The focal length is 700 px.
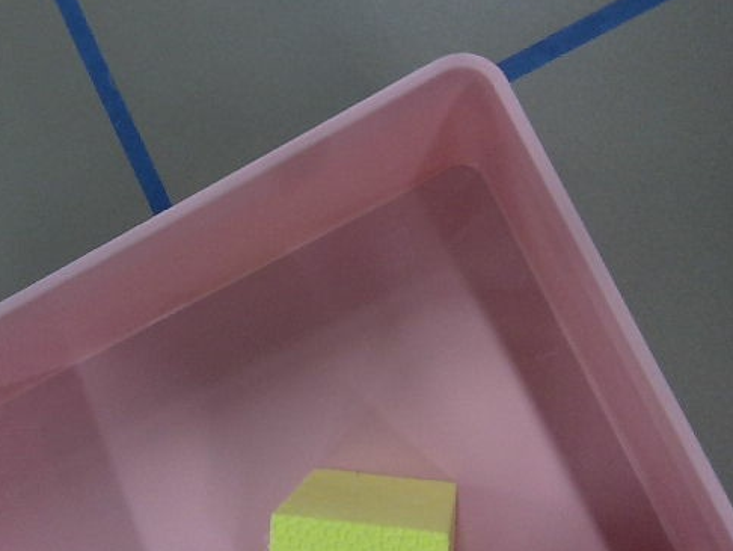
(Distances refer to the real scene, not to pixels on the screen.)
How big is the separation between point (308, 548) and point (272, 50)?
209 mm

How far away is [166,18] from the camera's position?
32.1 cm

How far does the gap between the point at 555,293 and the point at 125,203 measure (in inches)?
7.76

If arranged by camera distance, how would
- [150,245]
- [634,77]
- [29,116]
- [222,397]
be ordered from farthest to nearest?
[29,116] > [222,397] > [634,77] > [150,245]

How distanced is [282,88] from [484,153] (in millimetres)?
100

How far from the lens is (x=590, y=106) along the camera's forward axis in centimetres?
28.8

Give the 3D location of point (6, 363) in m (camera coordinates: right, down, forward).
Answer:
(-0.144, 0.035, 0.276)

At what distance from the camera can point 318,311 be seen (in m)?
0.304

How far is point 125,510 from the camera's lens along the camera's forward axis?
12.49 inches

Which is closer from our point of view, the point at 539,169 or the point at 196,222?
the point at 539,169

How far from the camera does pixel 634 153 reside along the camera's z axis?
28.4cm

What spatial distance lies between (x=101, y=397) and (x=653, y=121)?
0.270 m

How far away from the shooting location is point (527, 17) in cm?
29.3

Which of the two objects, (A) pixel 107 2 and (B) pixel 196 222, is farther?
(A) pixel 107 2

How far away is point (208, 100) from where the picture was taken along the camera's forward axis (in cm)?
31.7

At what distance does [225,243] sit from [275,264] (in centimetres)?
5.4

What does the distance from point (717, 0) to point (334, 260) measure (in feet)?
0.617

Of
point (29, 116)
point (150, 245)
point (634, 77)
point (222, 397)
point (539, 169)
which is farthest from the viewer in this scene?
point (29, 116)

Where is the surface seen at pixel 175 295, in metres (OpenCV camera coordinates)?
(-0.081, 0.008, 0.293)

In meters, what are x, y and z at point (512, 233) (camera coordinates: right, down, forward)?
(0.061, -0.018, 0.291)

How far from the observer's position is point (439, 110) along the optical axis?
22.4 cm

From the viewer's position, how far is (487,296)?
292 mm

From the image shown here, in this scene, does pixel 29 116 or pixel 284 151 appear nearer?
pixel 284 151
